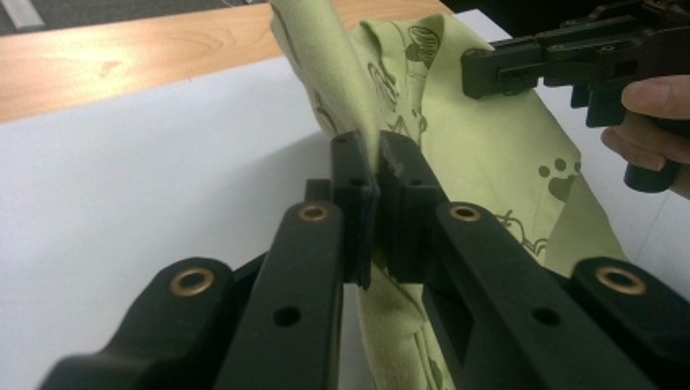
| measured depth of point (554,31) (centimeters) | 21.0 |
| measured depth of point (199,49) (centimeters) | 29.3 |
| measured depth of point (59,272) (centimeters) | 15.6 |
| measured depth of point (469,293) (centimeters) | 6.1 |
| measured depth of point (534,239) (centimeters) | 17.2 |
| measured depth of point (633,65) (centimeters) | 16.5 |
